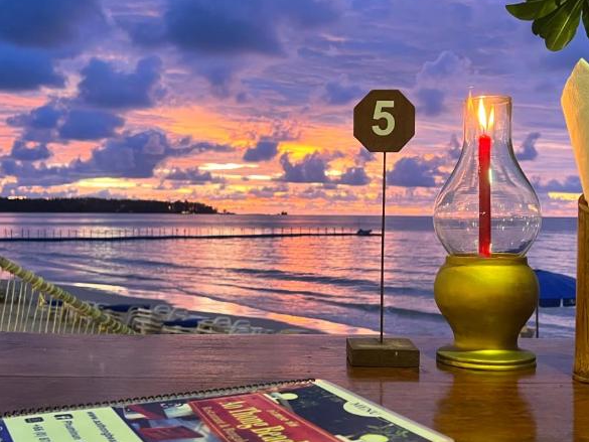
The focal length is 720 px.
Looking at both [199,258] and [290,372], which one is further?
[199,258]

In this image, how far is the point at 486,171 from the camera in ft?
3.82

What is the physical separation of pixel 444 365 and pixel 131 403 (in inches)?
20.7

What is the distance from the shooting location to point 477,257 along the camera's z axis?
3.62 ft

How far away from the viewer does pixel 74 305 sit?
13.1ft

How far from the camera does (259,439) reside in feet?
2.19

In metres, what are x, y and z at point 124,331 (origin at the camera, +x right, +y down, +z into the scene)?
(-0.97, 0.63, 4.07)

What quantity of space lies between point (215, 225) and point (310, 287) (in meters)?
44.6

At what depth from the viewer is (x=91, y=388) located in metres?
0.94

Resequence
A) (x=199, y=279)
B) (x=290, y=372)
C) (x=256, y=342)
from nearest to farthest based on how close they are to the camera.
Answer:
(x=290, y=372) < (x=256, y=342) < (x=199, y=279)

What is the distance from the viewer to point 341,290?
53.6ft

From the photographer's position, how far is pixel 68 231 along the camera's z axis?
160 ft

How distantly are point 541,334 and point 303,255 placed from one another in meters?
17.2

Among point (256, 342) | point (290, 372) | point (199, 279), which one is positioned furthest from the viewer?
point (199, 279)

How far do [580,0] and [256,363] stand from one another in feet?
2.27

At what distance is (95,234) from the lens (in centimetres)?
4514

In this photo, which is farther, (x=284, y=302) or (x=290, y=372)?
(x=284, y=302)

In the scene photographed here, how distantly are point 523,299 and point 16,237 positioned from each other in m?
44.1

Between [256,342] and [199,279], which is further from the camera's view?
[199,279]

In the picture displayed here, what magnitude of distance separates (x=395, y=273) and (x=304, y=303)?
18.8 ft

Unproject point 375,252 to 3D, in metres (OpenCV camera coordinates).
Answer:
(3.25, 1.27, 28.96)

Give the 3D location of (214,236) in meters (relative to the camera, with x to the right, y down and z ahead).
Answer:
(-4.97, 0.96, 44.73)

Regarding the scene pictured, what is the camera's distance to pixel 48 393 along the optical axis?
909 millimetres
